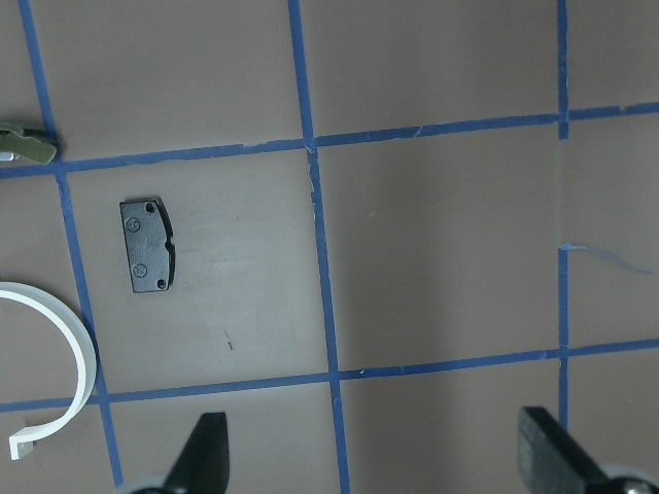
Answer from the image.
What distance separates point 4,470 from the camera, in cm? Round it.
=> Depth: 51cm.
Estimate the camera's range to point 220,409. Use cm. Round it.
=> Maybe 50cm.
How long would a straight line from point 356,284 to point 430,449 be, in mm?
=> Best guess: 201mm.
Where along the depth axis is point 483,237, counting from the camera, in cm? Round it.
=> 47cm.
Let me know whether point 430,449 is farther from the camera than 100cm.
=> no
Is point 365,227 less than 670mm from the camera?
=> yes
